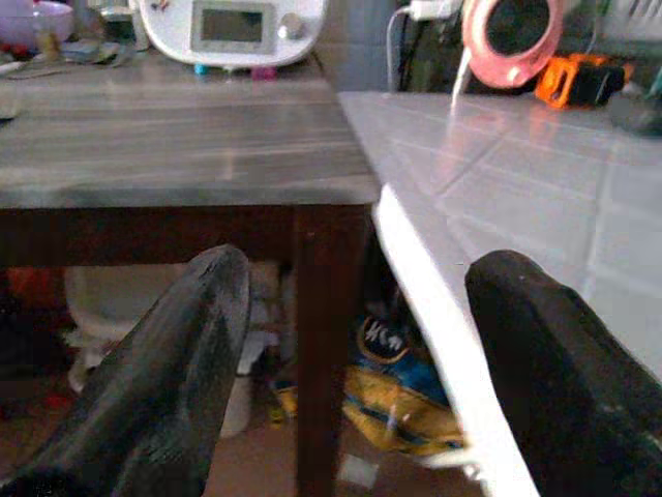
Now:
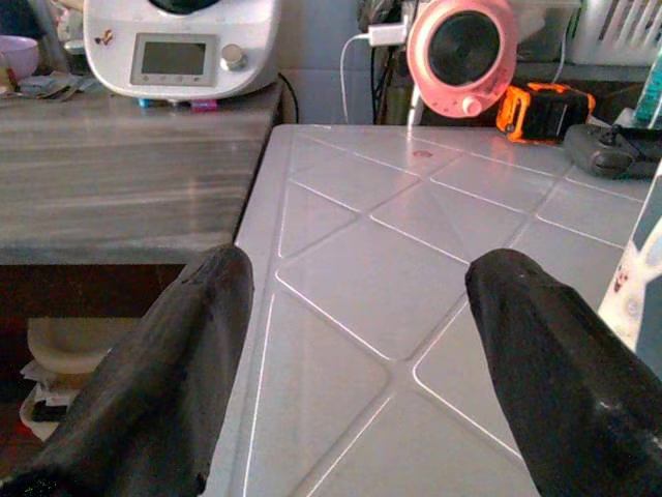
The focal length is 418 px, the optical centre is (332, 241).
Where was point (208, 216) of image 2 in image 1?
[347, 165]
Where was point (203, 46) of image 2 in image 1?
[260, 14]
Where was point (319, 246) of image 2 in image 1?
[458, 187]
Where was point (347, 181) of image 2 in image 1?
[439, 139]
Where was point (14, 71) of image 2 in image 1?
[56, 37]
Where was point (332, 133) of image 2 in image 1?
[393, 99]
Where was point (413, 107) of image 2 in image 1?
[460, 76]
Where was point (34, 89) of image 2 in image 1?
[76, 55]
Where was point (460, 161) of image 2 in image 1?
[522, 123]
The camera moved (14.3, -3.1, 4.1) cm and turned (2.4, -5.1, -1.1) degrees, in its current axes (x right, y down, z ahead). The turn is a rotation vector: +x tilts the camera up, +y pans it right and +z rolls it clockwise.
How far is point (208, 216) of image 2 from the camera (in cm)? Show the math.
Same point in image 1: (347, 165)
Lens distortion: small
Without the rotation = (347, 165) rotated by (-2.4, 5.1, 1.1) degrees = (386, 183)
Parallax in x = 386 - 208 = 178 px
Pixels from centre = 386 - 332 = 54 px
Depth = (focal length * move right - pixels from centre * move ahead) / parallax = (418 * 14.3 - 54 * 4.1) / 178 = (5977.4 - 221.4) / 178 = 5756 / 178 = 32.3 cm
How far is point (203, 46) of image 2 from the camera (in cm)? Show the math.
Same point in image 1: (260, 14)
Lens distortion: small
Without the rotation = (260, 14) rotated by (-2.4, 5.1, 1.1) degrees = (303, 38)
Parallax in x = 303 - 203 = 100 px
Pixels from centre = 303 - 332 = -29 px
Depth = (focal length * move right - pixels from centre * move ahead) / parallax = (418 * 14.3 - (-29) * 4.1) / 100 = (5977.4 - (-118.9)) / 100 = 6096.3 / 100 = 61.0 cm
